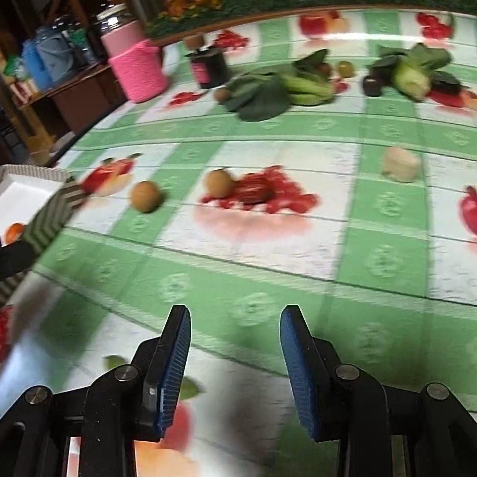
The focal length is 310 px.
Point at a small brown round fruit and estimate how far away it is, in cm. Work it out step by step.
Pixel: (146, 197)
Edge pixels: (134, 207), (157, 185)
Span in pixels = sqrt((157 - 134)**2 + (207 - 185)**2) = 32 px
Real span ~ 2.7 cm
Distance = focal length * real span / span in pixels = 310 * 2.7 / 32 = 26.2 cm
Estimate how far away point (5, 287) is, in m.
0.238
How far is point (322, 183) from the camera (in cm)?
22.4
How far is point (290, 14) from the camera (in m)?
0.918
